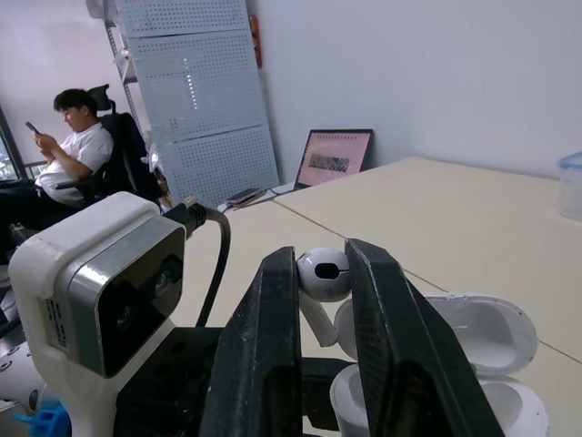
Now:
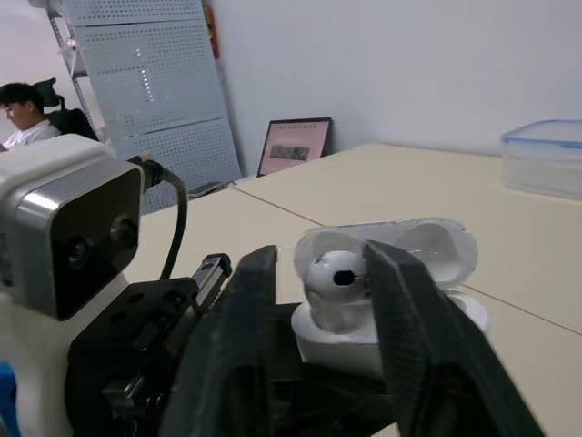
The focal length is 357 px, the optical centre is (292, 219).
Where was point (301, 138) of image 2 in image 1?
[341, 149]
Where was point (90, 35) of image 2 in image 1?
[142, 46]
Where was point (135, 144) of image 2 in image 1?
[178, 149]
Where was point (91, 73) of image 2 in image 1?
[141, 81]
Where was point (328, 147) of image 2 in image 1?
[369, 158]
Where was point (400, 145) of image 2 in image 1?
[444, 160]
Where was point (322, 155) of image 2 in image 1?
[362, 167]
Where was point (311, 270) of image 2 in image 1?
moved
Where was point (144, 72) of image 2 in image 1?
[190, 81]
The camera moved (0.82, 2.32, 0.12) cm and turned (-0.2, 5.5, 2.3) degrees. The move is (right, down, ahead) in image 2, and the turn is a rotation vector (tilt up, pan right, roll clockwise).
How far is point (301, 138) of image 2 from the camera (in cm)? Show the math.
Same point in image 1: (341, 149)
Lens distortion: small
Corrected for the turn = (341, 149) rotated by (0.2, -5.5, -2.3) degrees = (304, 147)
Disparity in y = 147 - 138 = 9 px, too small to triangulate
Estimated depth ~ 98.4 cm
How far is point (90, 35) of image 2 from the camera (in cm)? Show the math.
Same point in image 1: (142, 46)
Lens distortion: small
Corrected for the turn = (142, 46) rotated by (0.2, -5.5, -2.3) degrees = (92, 43)
Disparity in y = 43 - 35 = 8 px, too small to triangulate
Estimated depth ~ 102.3 cm
